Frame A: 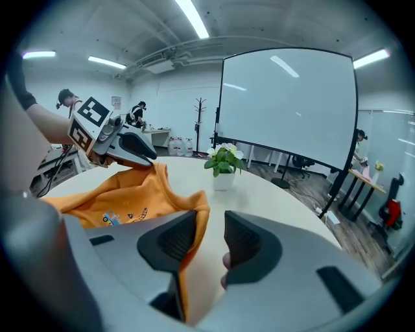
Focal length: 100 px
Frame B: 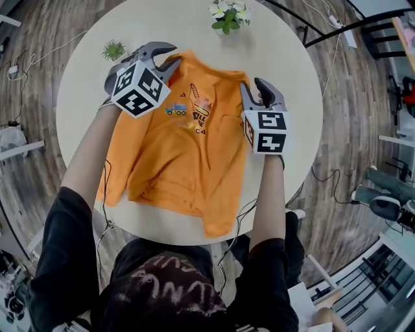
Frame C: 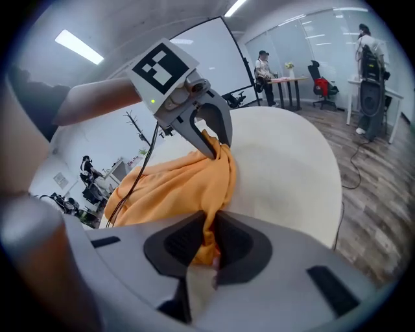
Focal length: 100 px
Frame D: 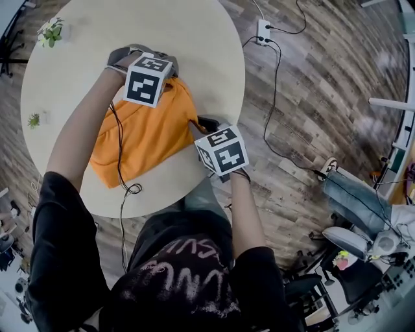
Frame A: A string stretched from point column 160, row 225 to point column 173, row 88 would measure 3.96 m.
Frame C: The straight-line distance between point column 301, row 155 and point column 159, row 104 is 0.25 m.
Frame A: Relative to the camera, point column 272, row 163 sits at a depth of 2.75 m.
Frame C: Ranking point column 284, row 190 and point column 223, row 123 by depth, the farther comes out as point column 223, row 123.
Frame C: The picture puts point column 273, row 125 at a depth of 0.26 m.
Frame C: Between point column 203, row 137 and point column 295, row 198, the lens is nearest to point column 295, row 198.
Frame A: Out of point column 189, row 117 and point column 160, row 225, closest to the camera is point column 160, row 225.
